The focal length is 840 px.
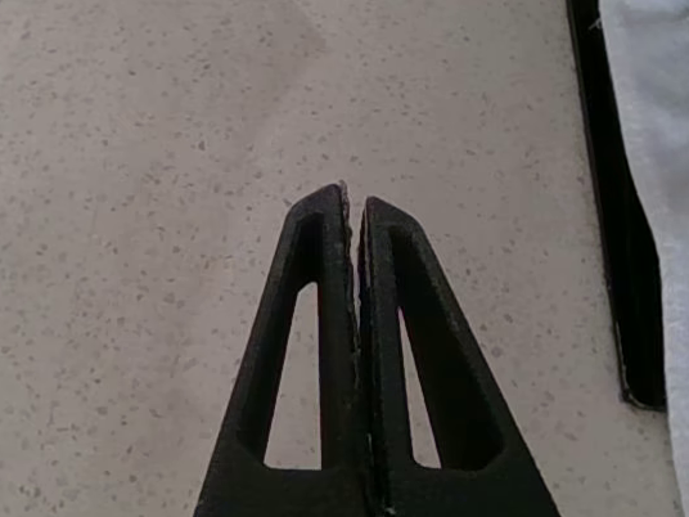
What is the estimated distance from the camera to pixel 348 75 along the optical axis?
1.303ft

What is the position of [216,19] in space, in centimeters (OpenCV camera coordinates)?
(-6.4, -11.8, 41.0)

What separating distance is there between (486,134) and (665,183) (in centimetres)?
7.7

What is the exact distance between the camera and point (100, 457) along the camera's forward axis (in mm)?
301

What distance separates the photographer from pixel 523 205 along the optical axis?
1.204 feet

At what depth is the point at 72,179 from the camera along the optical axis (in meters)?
0.36

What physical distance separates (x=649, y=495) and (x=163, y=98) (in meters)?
0.26

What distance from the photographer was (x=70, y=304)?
12.93 inches

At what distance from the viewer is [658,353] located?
0.34m

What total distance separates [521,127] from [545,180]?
0.098 feet

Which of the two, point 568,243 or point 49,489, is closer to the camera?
point 49,489

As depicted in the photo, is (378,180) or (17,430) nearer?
(17,430)

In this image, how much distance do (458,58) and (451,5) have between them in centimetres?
3.6

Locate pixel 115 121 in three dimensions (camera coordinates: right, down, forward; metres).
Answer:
(-0.106, -0.063, 0.374)

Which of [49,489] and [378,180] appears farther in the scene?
[378,180]

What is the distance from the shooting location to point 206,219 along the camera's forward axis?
0.35 meters

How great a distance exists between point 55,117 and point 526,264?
0.717 feet

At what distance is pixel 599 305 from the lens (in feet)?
1.13

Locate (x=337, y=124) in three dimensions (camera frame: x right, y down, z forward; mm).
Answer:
(-4, -61, 382)

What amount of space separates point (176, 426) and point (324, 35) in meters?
0.20

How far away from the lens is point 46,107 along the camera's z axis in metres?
0.38
